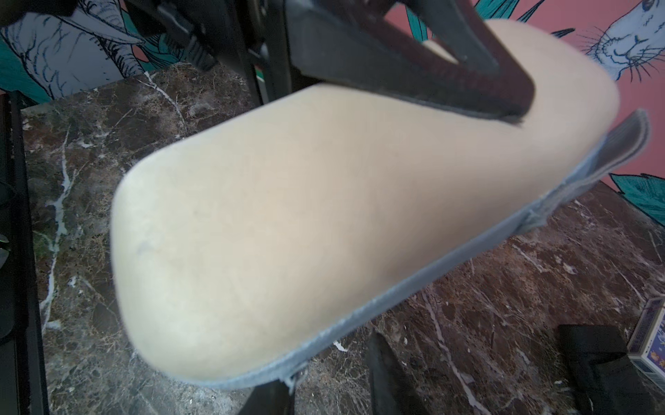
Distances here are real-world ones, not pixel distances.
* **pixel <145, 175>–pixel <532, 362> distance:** 36.0 centimeters
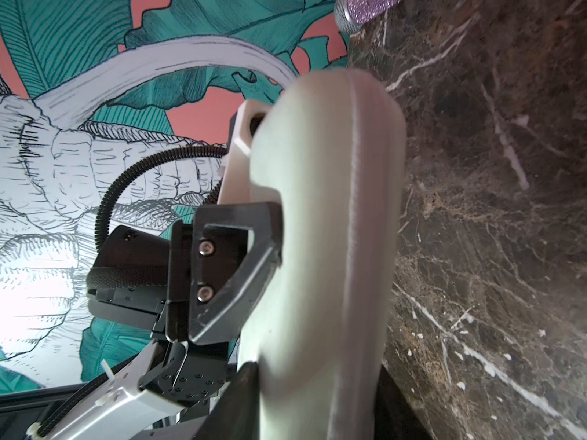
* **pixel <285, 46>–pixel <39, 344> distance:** 78.1 centimeters
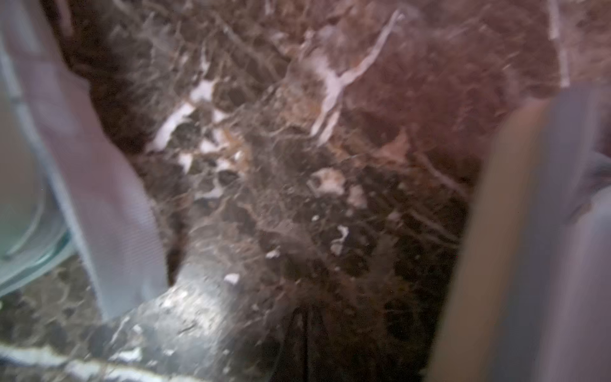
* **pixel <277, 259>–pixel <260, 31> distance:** 9.6 centimeters
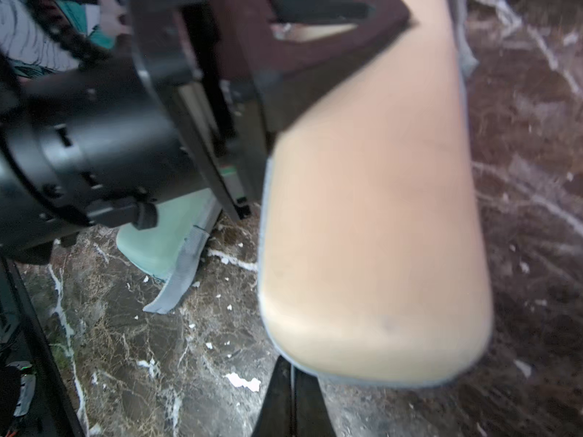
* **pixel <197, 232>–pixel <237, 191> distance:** 12.9 centimeters
